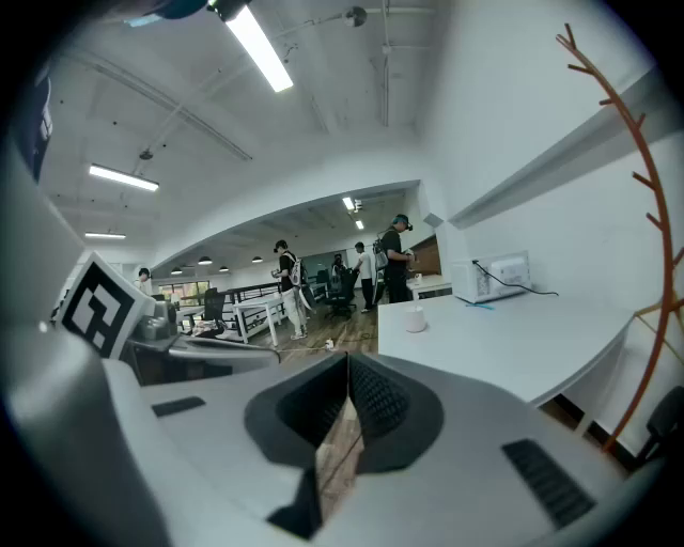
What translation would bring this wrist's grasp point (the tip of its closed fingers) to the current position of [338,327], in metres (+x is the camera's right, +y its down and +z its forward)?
(-0.140, 0.970, 2.807)

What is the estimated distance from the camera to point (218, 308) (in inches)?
89.03

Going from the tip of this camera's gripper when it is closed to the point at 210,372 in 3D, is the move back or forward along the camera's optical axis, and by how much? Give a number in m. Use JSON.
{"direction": "back", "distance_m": 0.019}

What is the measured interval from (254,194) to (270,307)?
6.241 ft

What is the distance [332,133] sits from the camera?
2.080m

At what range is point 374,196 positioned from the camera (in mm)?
3777

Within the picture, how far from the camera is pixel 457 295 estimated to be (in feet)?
2.975

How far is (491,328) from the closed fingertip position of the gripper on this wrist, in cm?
67.5

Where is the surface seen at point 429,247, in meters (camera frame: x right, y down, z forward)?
(1.722, -0.528, 3.119)

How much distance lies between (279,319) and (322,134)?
375.5 cm

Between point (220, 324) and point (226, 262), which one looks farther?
point (226, 262)

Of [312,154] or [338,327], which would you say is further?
[338,327]

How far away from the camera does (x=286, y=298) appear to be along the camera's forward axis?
104.22 inches

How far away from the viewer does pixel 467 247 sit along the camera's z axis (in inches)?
63.01

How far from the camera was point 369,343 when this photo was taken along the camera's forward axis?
208.5 centimetres

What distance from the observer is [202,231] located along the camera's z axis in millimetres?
2645

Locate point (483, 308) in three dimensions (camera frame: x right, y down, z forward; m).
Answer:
(0.700, 0.181, 0.667)

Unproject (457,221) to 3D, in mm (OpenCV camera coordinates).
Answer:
(1363, -623, 1693)

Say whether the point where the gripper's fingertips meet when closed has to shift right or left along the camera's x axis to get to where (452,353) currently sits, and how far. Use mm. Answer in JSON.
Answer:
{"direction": "right", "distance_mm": 328}

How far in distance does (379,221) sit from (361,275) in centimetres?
198.8

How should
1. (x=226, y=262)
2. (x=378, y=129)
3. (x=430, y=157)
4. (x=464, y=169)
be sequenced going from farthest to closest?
(x=226, y=262) → (x=378, y=129) → (x=430, y=157) → (x=464, y=169)

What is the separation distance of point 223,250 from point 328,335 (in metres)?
4.786

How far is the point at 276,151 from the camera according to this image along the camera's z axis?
2274 mm

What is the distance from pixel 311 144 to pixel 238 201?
159.7cm

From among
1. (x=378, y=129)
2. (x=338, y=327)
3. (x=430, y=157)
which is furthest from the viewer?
(x=338, y=327)

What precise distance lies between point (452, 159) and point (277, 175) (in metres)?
2.470

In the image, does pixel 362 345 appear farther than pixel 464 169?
Yes
